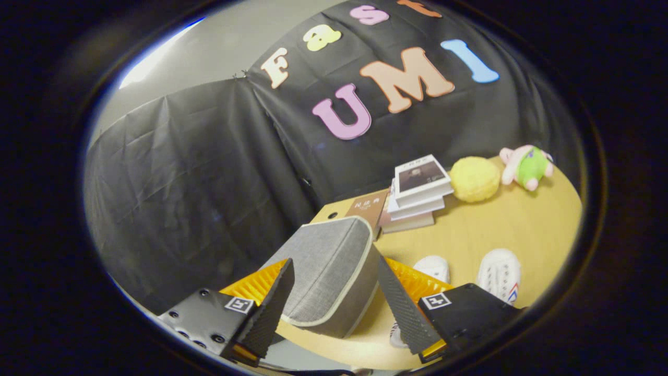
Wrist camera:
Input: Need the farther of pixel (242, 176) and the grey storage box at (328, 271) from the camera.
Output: pixel (242, 176)
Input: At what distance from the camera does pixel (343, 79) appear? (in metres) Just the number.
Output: 0.725
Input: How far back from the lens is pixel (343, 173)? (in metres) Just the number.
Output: 1.096
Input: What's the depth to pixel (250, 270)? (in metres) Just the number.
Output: 0.759
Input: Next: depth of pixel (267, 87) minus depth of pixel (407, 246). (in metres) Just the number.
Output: 0.528
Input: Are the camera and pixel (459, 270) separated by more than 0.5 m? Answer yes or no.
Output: No.
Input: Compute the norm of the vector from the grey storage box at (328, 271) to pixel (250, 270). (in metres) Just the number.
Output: 0.770
